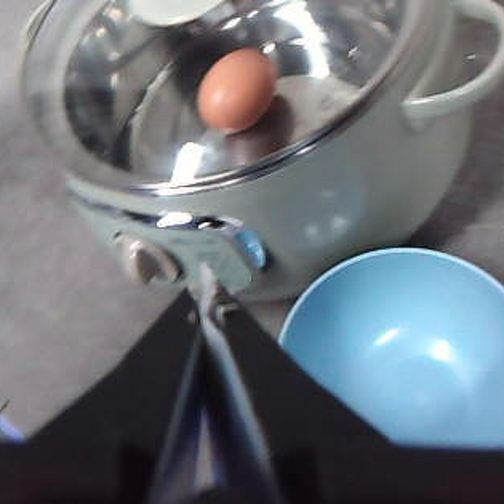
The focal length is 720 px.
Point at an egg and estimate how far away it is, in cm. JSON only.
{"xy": [237, 85], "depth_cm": 43.2}
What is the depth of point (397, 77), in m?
0.331
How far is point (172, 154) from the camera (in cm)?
48.2
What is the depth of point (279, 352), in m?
0.102
